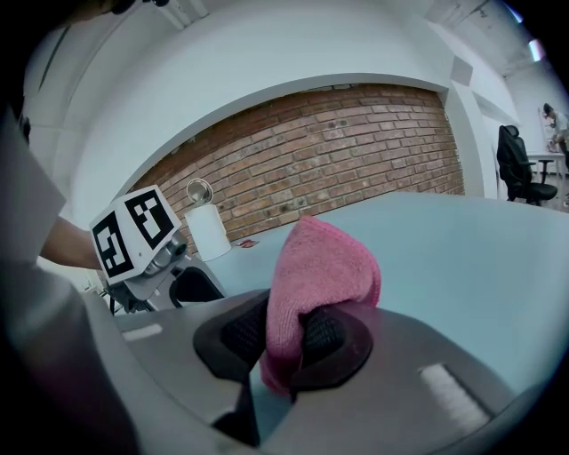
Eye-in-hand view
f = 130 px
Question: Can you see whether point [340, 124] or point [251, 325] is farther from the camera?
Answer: point [340, 124]

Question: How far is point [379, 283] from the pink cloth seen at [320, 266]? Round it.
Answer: 5cm

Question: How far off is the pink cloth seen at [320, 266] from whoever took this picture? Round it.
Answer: 9cm

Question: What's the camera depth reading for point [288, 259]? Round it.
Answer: 10cm

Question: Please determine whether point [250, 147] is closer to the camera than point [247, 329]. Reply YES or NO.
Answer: NO

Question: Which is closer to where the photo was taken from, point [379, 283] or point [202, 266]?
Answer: point [379, 283]

